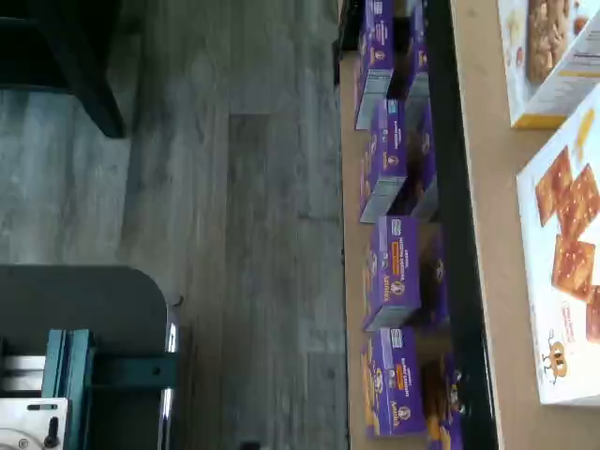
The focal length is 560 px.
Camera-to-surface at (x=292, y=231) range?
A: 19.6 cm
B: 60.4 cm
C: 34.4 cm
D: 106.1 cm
D
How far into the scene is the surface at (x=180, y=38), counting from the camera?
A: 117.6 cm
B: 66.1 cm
A
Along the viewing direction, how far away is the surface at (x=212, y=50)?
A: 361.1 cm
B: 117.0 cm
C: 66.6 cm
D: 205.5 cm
B
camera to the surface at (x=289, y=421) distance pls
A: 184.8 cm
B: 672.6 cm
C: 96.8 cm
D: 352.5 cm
C
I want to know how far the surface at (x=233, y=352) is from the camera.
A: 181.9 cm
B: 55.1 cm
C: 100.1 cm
C
